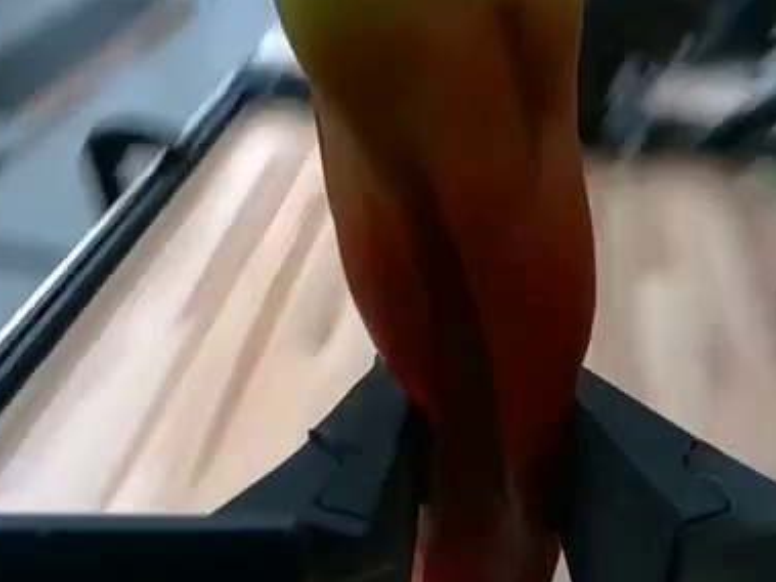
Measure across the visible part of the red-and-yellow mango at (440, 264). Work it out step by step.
Real span: about 3.0 cm
Edges: (344, 269), (591, 257)
Span in the image = sqrt((591 - 344)^2 + (269 - 257)^2) = 247 px
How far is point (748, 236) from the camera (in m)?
0.594
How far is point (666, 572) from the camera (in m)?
0.062
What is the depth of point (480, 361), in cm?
8.0
